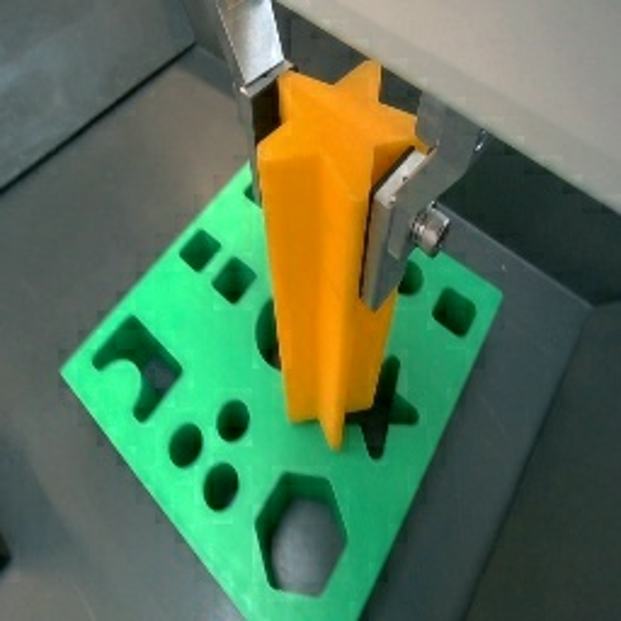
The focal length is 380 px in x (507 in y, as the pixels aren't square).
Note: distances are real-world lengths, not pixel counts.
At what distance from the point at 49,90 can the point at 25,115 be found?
0.114 ft

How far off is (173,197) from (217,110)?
4.70 inches

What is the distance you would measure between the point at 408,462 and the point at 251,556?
103mm

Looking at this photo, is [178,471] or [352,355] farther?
[178,471]

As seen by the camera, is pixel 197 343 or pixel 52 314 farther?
pixel 52 314

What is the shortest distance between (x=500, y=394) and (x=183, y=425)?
24.5 centimetres

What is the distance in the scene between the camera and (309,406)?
221 mm

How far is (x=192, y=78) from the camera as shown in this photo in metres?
0.50

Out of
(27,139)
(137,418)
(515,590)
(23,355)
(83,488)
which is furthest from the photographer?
(27,139)

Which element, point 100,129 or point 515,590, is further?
point 100,129

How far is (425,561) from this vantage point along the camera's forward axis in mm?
256

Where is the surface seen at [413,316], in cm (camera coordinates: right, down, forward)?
(8.0, 0.3, 27.7)

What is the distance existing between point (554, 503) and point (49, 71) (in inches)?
22.87

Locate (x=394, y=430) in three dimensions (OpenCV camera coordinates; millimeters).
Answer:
(58, 58, 241)

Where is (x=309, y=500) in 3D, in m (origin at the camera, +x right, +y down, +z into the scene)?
(0.004, 0.102, 0.268)

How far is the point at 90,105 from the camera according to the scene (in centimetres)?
46.8

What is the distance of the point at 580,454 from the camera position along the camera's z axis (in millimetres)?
238

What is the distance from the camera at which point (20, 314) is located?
35.5 centimetres

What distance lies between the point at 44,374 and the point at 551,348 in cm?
43.6

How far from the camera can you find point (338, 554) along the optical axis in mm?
257

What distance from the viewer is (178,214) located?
401mm

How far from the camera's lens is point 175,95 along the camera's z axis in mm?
489

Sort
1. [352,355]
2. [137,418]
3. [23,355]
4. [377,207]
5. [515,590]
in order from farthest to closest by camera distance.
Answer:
[23,355], [137,418], [515,590], [352,355], [377,207]
